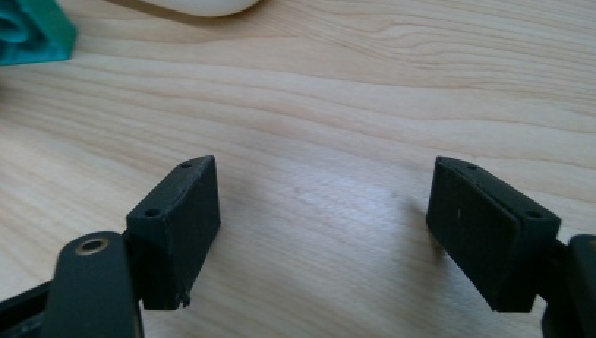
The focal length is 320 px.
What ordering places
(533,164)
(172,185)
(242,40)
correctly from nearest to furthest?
(172,185), (533,164), (242,40)

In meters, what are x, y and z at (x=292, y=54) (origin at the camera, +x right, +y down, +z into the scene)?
(-0.003, -0.050, 0.140)

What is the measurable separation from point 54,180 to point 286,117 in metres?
0.086

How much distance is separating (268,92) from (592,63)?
14.1 cm

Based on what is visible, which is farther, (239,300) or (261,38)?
(261,38)

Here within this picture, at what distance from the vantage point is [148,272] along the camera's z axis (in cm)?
6.3

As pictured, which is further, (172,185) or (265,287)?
(265,287)

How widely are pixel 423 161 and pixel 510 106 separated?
1.86 inches

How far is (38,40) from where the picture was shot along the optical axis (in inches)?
5.18

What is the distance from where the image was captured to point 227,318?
91 millimetres

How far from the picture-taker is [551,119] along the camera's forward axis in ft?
0.408

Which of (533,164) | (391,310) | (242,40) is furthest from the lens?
(242,40)

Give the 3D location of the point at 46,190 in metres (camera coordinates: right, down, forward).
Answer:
(-0.088, 0.008, 0.110)

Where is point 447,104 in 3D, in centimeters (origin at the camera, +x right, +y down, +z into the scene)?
(6.0, -2.6, 12.7)

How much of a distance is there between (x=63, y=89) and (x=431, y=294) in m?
0.158

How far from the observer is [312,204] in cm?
10.7

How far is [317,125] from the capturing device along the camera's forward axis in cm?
12.2

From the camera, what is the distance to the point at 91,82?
5.22 inches

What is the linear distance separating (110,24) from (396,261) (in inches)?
6.40

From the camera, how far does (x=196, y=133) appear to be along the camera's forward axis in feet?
0.395

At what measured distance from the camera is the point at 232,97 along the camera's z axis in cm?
12.9

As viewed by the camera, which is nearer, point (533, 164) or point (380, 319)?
point (380, 319)

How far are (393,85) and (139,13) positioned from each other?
125 mm
